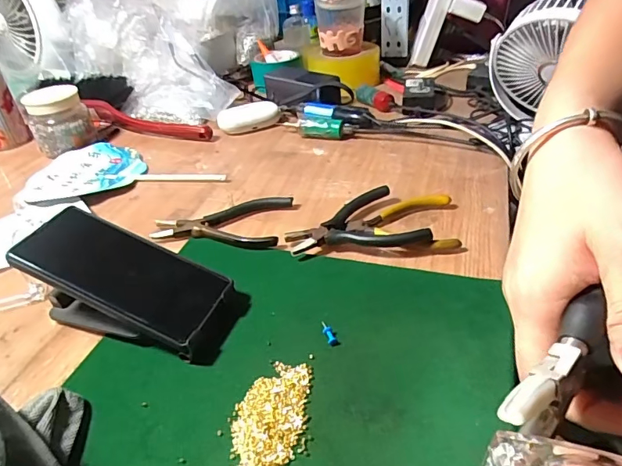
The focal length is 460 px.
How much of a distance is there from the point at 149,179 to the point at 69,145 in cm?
17.8

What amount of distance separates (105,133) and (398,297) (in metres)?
0.566

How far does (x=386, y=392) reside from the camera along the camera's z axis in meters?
0.305

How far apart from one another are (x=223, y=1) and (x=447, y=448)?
2.699 ft

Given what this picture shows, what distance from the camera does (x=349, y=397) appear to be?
1.004 ft

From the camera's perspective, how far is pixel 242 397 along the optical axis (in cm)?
31.2

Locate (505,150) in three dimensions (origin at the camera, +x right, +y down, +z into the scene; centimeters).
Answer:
(23.1, -9.8, 54.7)

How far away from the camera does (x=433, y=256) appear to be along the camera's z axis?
1.359 feet

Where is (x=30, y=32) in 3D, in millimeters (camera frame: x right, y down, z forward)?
(-540, -386, 865)

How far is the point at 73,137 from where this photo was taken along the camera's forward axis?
650 millimetres

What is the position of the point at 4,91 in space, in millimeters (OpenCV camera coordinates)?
(-460, -212, 673)

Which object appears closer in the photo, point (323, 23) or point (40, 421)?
point (40, 421)

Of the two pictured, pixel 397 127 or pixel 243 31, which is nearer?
pixel 397 127

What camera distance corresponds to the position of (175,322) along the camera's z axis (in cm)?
33.5

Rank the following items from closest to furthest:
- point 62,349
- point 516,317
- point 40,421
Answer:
point 516,317 → point 40,421 → point 62,349

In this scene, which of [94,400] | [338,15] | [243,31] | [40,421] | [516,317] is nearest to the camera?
[516,317]

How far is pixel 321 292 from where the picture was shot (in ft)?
1.280

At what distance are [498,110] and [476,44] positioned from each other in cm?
27.2

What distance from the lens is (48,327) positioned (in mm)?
383

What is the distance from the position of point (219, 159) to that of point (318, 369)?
36.2 centimetres

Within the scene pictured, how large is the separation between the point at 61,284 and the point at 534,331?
0.323m

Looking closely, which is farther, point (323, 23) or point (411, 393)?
point (323, 23)

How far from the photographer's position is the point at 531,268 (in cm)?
18.4
